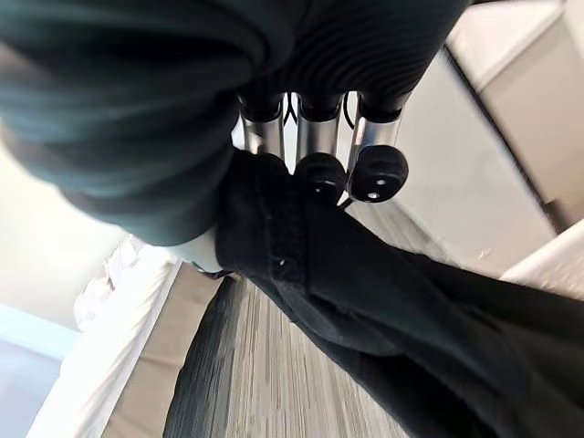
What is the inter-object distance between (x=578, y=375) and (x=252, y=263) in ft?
0.283

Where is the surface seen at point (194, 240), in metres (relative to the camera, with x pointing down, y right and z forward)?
(0.003, -0.027, 0.084)

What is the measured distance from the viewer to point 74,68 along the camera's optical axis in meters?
0.041

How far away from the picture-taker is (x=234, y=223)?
82 mm

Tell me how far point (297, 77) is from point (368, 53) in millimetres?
18

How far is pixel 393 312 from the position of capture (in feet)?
0.232

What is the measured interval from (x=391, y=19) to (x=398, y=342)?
0.247 feet

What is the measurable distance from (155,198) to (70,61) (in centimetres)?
3.1

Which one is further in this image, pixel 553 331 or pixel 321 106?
pixel 321 106

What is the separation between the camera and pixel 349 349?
93mm

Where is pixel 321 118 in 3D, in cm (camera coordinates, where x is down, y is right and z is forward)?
(-4.2, 1.4, 10.3)

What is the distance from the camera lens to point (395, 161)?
0.105m

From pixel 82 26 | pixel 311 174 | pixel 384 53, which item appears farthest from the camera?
pixel 311 174

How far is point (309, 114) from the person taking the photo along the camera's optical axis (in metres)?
0.104

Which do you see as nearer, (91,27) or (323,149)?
(91,27)

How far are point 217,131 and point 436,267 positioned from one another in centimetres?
8.0

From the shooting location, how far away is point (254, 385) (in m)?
0.703

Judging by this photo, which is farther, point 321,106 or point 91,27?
point 321,106

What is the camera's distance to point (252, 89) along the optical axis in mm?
80

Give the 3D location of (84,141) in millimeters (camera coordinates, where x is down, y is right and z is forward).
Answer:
(-16, -37, 51)

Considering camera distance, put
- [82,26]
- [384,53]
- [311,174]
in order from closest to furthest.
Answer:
[82,26] → [384,53] → [311,174]

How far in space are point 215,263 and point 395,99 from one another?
78 mm

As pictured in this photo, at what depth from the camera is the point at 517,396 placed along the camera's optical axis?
0.063 metres
